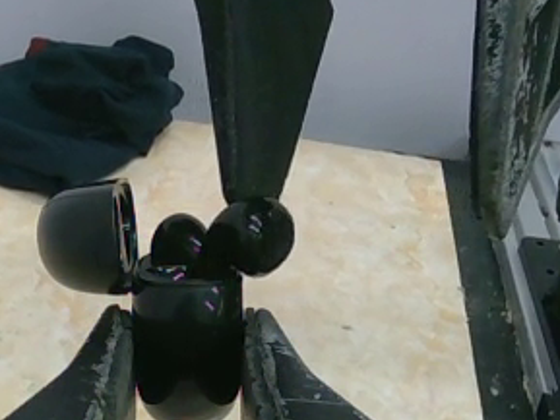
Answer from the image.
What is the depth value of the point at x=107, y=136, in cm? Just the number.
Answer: 66.9
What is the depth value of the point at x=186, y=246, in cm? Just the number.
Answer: 13.5
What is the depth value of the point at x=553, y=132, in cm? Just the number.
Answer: 83.1
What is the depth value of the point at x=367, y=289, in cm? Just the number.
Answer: 57.1
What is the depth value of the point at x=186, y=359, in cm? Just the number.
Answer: 12.8
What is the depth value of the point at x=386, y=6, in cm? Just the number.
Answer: 77.0
